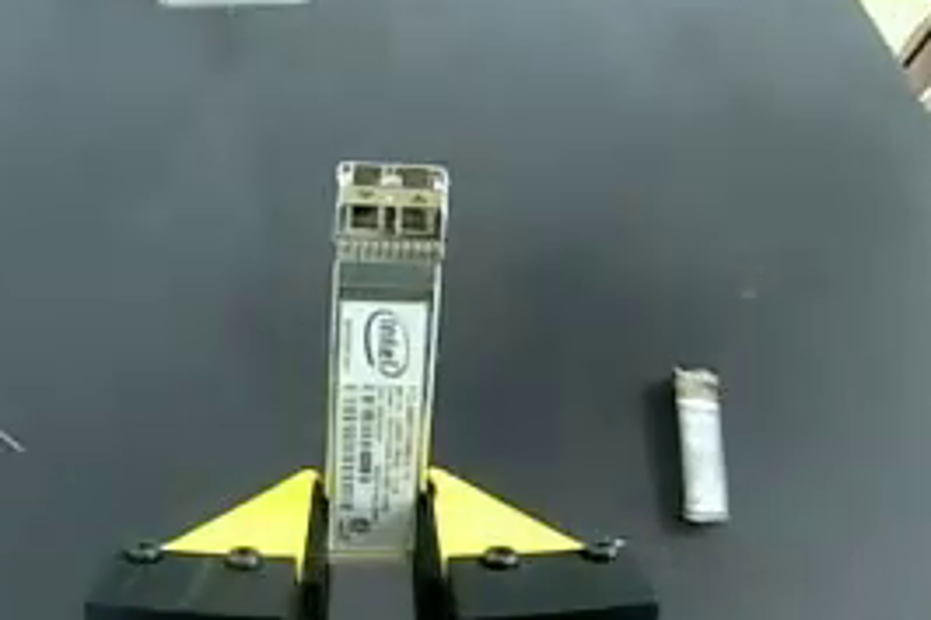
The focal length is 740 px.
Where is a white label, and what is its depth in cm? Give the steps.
Position in the image: (379, 446)
Opposite edges: (334, 424), (424, 430)
Span in pixels = √((424 - 334)² + (430 - 424)²) = 90 px
Actual span ≈ 1.3 cm
Depth = focal length · actual span / span in pixels = 740 · 1.3 / 90 = 10.7 cm
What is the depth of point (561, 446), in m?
0.241
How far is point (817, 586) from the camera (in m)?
0.210
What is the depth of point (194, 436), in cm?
23.3
